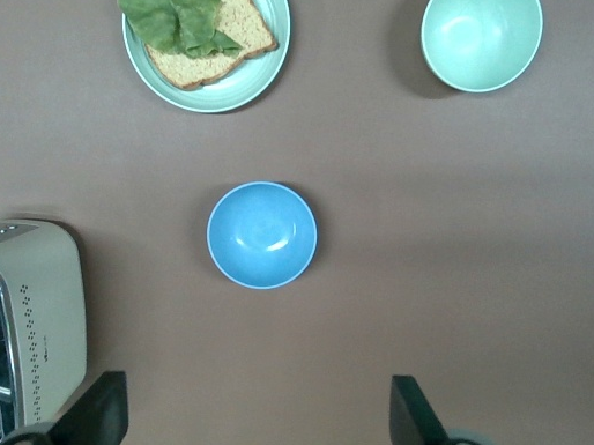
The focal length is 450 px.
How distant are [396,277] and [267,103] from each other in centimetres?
29.0

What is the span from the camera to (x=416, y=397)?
132 mm

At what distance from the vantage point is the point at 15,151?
22.78 inches

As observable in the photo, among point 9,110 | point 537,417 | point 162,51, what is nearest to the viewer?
point 162,51

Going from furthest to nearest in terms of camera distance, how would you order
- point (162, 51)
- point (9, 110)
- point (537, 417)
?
point (537, 417) > point (9, 110) > point (162, 51)

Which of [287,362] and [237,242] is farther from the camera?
[287,362]

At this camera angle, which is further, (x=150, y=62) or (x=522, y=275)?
(x=522, y=275)

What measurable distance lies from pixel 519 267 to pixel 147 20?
570 mm

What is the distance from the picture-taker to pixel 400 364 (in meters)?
0.639

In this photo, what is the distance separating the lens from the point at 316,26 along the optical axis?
555 millimetres

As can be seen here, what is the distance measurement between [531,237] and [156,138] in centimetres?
51.5

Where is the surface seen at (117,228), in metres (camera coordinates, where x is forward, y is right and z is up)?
(0.600, -0.243, -0.008)

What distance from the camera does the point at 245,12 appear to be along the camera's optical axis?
52.8 cm

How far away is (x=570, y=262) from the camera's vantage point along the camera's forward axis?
61.3 cm

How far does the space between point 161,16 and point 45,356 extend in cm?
41.2

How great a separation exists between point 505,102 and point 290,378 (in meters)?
0.472

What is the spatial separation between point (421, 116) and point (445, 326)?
291 mm

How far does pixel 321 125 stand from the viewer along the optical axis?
1.897ft

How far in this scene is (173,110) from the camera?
57.3 cm

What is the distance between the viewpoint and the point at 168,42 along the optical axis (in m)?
0.524

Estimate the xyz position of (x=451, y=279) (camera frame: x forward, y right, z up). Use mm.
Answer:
(616, 211, -78)

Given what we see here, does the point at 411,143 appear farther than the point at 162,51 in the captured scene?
Yes

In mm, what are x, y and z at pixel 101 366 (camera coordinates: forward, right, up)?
(637, -284, -210)
